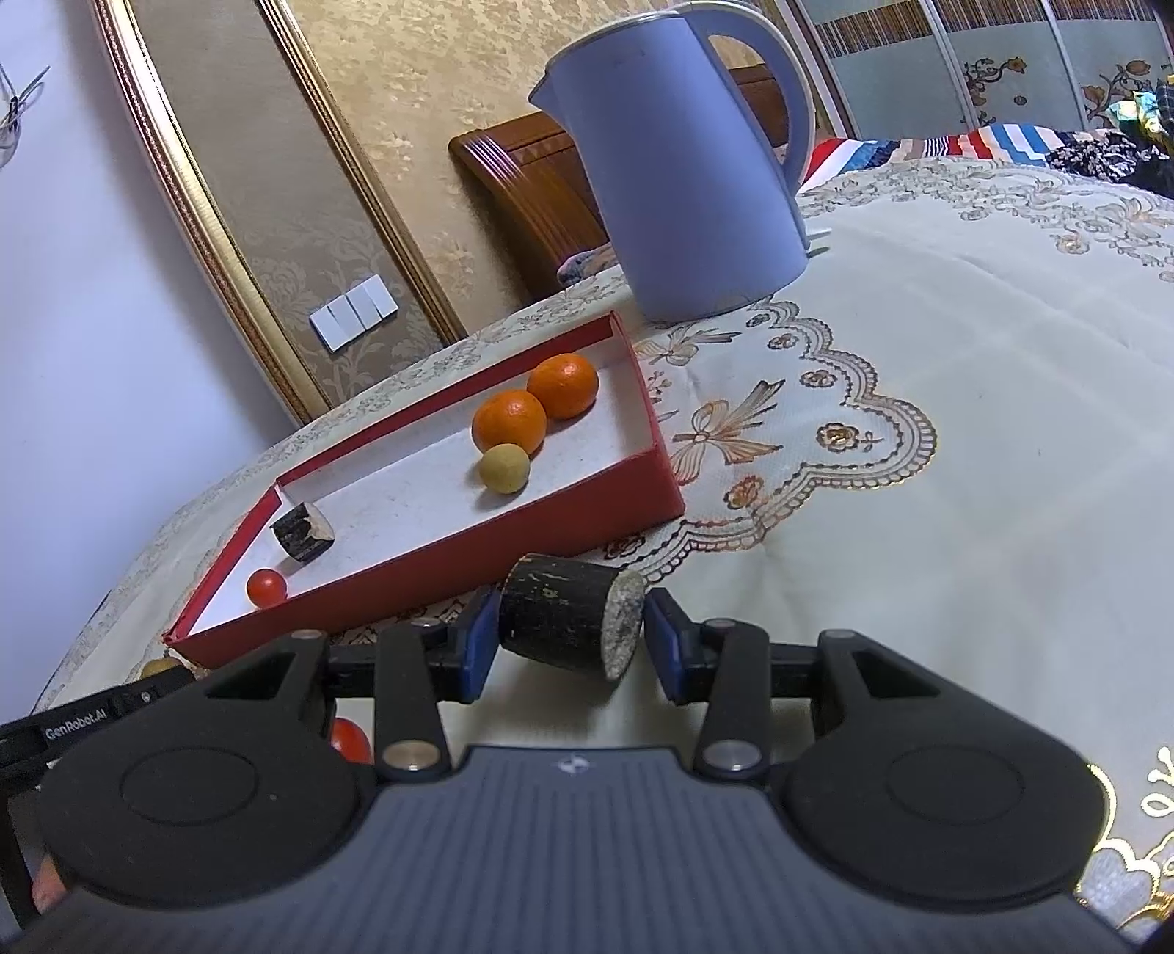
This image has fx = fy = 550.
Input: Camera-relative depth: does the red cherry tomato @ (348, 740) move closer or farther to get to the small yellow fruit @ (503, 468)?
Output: farther
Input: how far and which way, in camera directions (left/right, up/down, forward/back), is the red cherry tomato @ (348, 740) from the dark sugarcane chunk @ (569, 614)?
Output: left: 7.4 cm, down: 5.8 cm, forward: 3.2 cm
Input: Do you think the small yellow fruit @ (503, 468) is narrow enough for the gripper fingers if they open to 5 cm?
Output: yes
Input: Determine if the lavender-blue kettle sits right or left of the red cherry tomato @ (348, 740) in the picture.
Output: right
